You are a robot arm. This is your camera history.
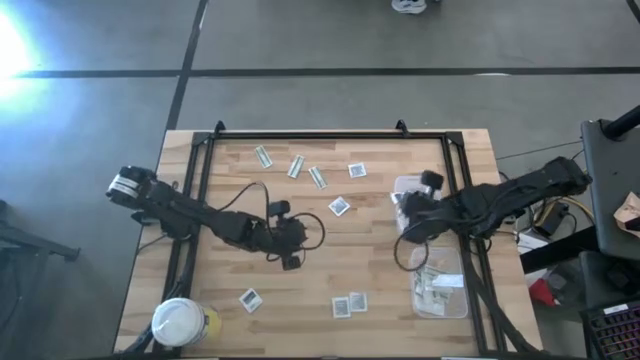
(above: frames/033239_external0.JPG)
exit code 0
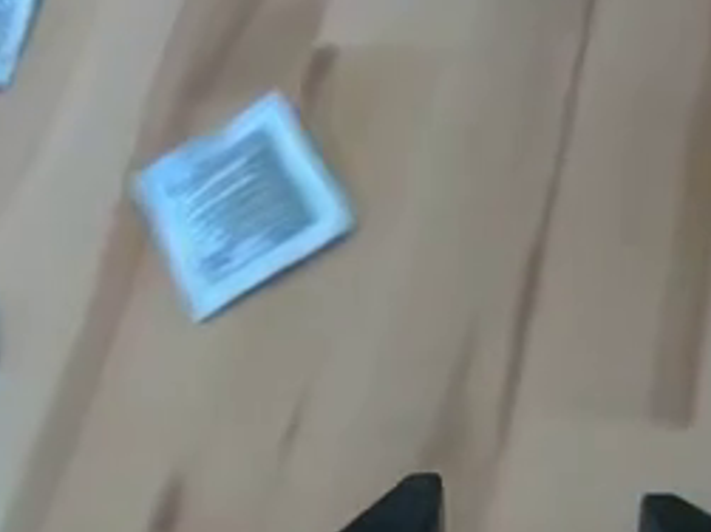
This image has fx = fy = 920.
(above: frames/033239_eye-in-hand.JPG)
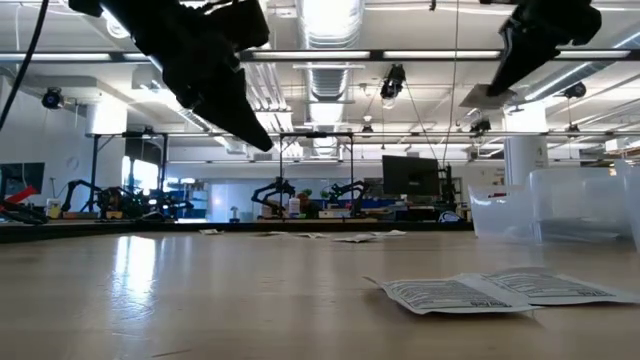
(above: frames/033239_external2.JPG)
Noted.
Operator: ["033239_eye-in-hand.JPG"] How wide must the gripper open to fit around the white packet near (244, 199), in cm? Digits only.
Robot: 5.3
